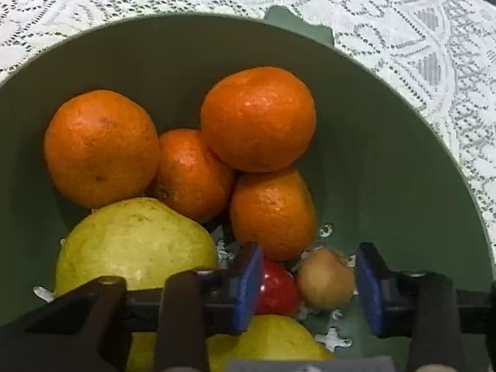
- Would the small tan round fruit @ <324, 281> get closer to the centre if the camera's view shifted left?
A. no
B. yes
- A. no
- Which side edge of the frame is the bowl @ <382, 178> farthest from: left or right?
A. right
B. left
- B. left
